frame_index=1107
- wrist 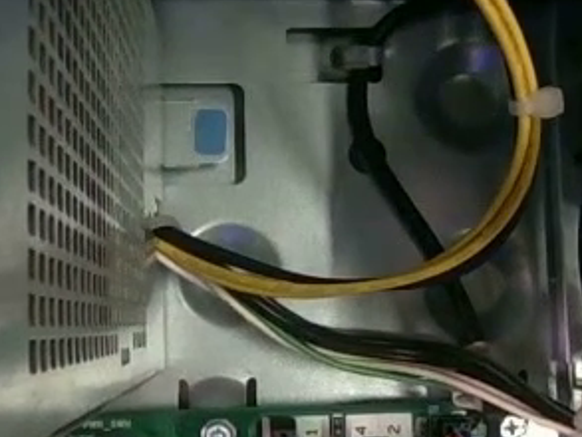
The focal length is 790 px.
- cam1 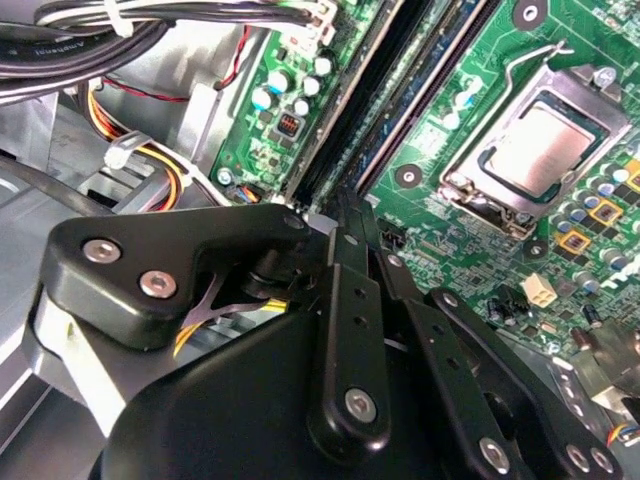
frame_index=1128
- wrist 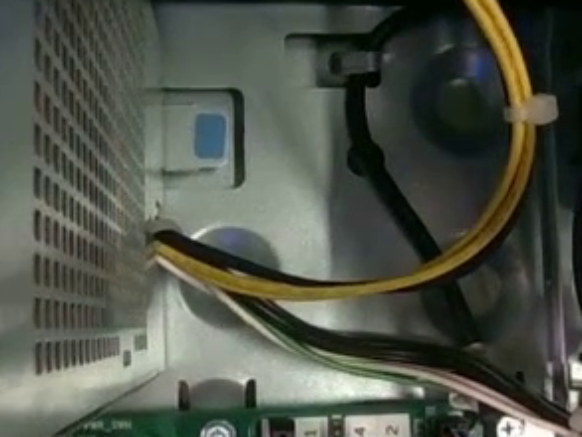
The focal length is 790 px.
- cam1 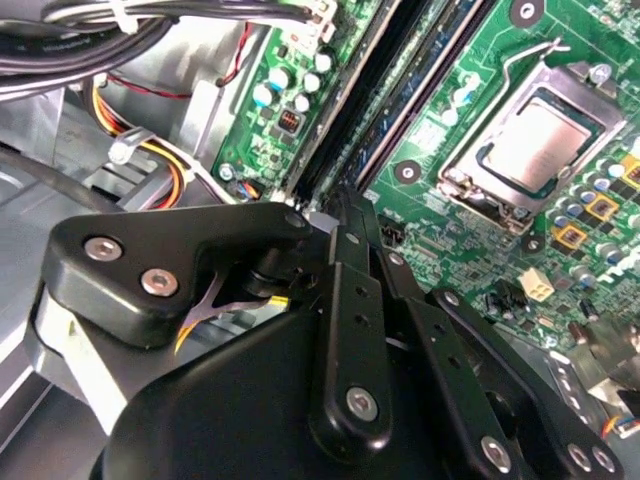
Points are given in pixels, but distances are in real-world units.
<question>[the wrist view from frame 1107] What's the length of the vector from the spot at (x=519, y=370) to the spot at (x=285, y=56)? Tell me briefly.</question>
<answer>Around 104 mm.</answer>
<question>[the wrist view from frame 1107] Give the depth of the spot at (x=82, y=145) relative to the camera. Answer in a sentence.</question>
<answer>The depth is 100 mm.</answer>
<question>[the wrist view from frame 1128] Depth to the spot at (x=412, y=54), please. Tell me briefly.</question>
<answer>Roughly 219 mm from the viewpoint.</answer>
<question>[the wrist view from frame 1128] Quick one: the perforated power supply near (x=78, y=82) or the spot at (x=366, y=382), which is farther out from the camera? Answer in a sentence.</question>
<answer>I'd go with the spot at (x=366, y=382).</answer>
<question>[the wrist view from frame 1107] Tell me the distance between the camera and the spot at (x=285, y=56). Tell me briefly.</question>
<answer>About 215 mm.</answer>
